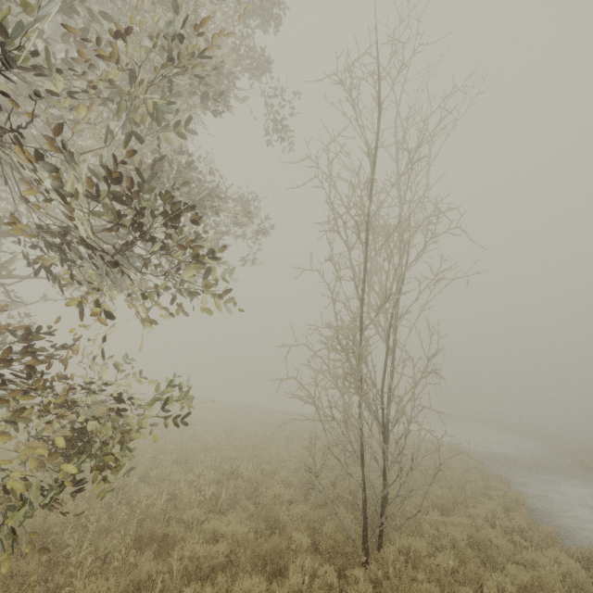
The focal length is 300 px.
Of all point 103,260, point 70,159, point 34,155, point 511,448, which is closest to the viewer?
point 70,159

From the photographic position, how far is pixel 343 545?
6.07 metres

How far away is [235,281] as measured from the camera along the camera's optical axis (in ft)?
13.4

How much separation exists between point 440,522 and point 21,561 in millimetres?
9928

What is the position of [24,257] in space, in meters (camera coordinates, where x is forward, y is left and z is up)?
(4.10, 3.76, 0.54)

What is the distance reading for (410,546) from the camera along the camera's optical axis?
6770mm

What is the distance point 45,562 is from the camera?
482 cm

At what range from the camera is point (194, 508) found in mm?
7387

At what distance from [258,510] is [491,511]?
7.48m

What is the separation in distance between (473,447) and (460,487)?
17.5 metres

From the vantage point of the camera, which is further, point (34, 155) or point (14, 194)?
point (14, 194)

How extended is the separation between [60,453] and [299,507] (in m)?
6.52

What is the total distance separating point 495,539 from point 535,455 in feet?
79.9

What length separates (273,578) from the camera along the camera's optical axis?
18.6ft

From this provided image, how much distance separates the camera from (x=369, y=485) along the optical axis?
23.1 ft

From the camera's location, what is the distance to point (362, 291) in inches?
244

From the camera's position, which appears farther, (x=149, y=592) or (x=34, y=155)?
(x=149, y=592)

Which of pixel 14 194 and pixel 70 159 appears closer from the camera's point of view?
pixel 70 159

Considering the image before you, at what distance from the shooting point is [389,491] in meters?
10.0

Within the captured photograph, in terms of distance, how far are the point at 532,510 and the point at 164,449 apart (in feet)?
48.1

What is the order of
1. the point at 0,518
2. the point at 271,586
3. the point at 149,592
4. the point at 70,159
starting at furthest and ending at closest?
the point at 0,518
the point at 271,586
the point at 149,592
the point at 70,159

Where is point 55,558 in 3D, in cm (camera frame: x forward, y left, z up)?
(526, 428, -464)
